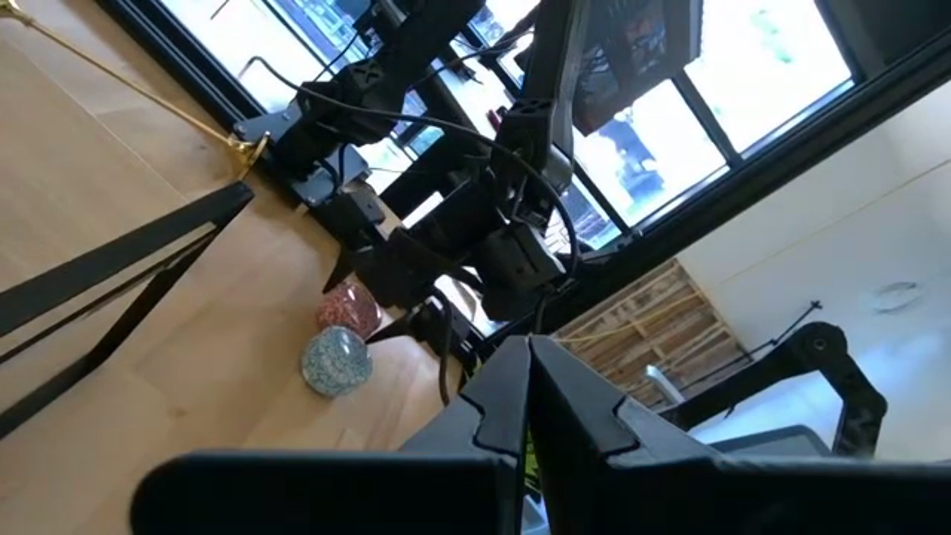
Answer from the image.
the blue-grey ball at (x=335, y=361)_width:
0.061 m
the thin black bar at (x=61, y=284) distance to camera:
0.151 m
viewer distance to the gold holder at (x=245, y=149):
0.530 m
